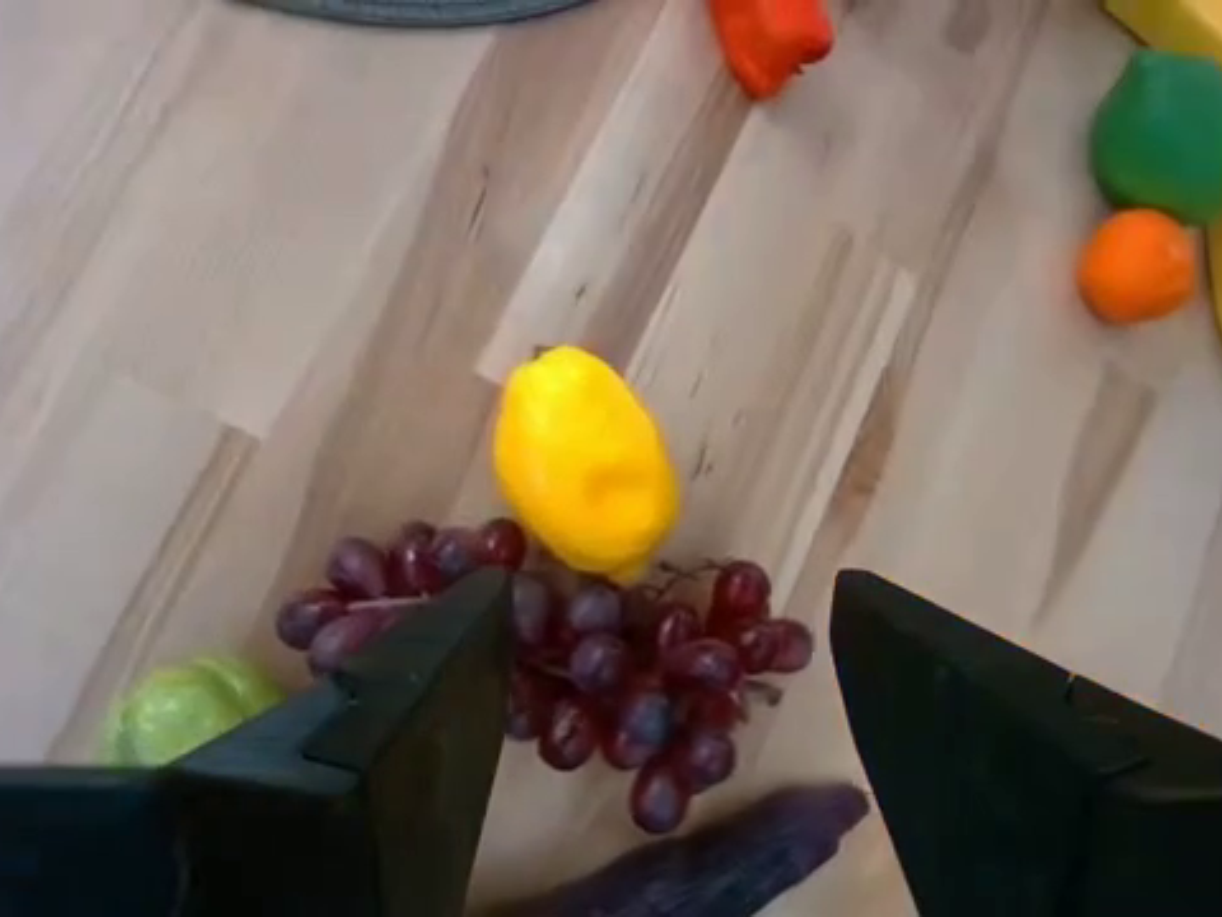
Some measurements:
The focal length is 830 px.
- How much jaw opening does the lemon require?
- 2.5in
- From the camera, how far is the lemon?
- 8.8in
